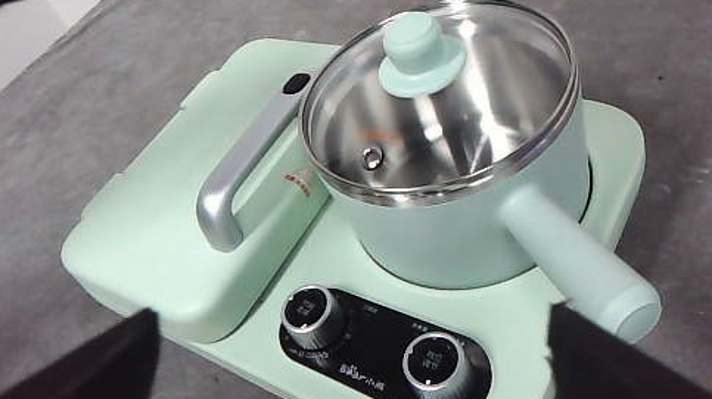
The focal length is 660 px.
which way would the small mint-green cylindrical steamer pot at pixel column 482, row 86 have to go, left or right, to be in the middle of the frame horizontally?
left

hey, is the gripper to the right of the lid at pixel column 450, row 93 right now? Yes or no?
no

